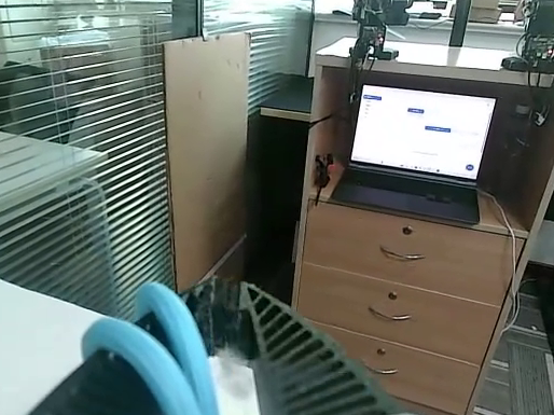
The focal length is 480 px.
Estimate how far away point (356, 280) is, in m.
1.24
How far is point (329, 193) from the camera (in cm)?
118.7
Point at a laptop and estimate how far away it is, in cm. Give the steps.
Pixel: (419, 139)
Edge pixels: (352, 144), (480, 161)
Span in pixels = sqrt((480 - 352)**2 + (161 - 144)**2) = 129 px
Physical span ~ 32.0 cm
Distance from the camera = focal length * physical span / span in pixels = 480 * 32.0 / 129 = 119.1 cm
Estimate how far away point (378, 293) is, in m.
1.24
